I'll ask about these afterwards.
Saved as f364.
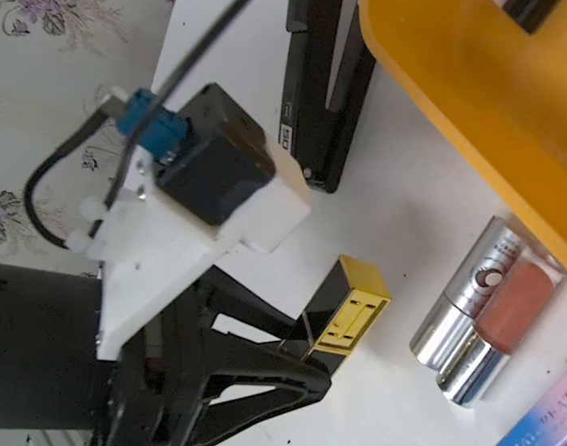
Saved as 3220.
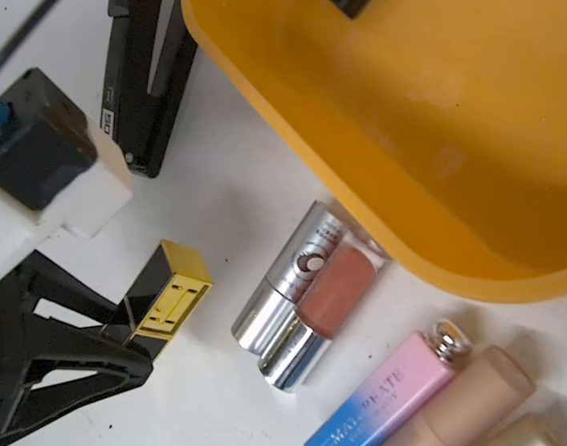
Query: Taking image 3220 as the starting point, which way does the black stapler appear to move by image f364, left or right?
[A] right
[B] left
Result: [A]
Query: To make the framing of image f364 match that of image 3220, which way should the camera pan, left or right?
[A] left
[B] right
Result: [B]
